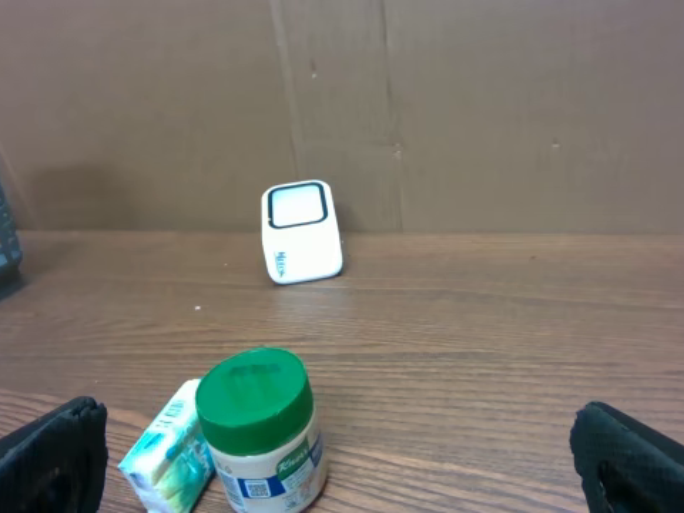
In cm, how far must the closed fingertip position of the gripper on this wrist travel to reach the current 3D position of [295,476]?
19.3

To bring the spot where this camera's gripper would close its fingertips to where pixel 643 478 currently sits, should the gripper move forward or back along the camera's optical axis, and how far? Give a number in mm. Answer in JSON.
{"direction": "back", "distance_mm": 23}

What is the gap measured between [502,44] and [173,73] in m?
0.455

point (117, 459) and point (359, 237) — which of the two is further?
point (359, 237)

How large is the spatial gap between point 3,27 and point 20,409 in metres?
0.656

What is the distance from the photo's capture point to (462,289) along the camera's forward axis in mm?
491

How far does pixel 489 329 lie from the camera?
0.422m

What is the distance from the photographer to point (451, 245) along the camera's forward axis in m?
0.594

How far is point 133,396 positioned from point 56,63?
0.608m

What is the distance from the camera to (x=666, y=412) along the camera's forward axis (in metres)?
0.310

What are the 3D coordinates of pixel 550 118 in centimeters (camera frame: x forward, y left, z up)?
(52.7, -24.3, 16.0)

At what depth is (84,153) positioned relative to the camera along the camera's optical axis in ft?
2.625

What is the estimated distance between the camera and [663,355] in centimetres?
35.9

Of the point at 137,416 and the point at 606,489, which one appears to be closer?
the point at 606,489

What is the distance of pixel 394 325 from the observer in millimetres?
448

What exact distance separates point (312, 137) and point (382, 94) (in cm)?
11.6

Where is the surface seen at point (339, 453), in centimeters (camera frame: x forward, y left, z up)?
(31.9, 0.1, -13.6)

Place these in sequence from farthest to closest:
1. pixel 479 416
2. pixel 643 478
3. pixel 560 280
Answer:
pixel 560 280 → pixel 479 416 → pixel 643 478

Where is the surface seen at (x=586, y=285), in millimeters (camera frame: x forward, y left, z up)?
(463, -250, -30)

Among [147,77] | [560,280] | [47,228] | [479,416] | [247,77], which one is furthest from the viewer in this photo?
[47,228]

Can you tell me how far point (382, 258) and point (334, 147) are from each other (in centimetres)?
17.2

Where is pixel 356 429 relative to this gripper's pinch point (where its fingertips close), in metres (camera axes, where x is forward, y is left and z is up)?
(0.241, -0.009, -0.092)

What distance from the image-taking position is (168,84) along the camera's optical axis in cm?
68.3

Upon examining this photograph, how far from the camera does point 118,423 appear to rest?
14.84 inches

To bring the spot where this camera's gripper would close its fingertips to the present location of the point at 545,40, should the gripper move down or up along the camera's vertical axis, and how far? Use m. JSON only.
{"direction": "up", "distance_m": 0.271}

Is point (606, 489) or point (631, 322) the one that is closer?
point (606, 489)

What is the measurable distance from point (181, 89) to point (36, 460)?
690 millimetres
